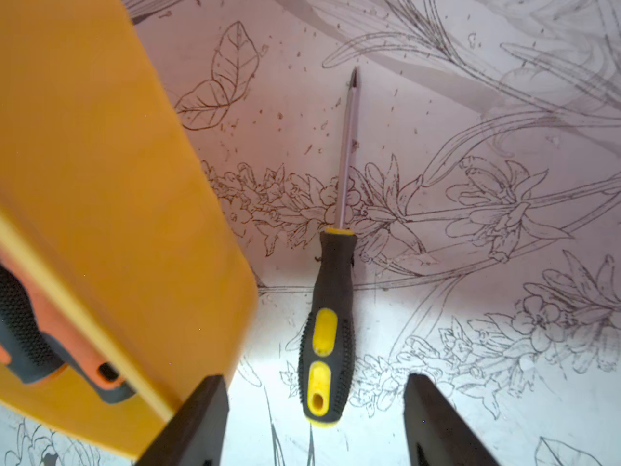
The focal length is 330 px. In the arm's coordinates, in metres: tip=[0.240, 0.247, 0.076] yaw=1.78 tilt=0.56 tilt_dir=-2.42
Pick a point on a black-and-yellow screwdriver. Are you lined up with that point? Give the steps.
Black-and-yellow screwdriver: at (327, 326)
Where the gripper would land: (351, 334)
Gap right in the image ≈ -0.010 m
Gap up in the image ≈ 0.003 m
Image right, in the arm's axes = (cos(yaw), sin(yaw)) = (cos(1.78), sin(1.78)) = (-0.208, 0.978)
Image up, in the arm's axes = (-sin(yaw), cos(yaw)) = (-0.978, -0.208)
Move = gap right * image right + gap up * image up = -0.010 * (-0.208, 0.978) + 0.003 * (-0.978, -0.208) = (-0.001, -0.010) m
Goal = tip + move = (0.240, 0.247) + (-0.001, -0.010) = (0.239, 0.237) m
Distance to move = sqrt((-0.001)^2 + (-0.010)^2) = 0.010 m
Lined up (within 0.02 m)? 0.010 < 0.02, so yes
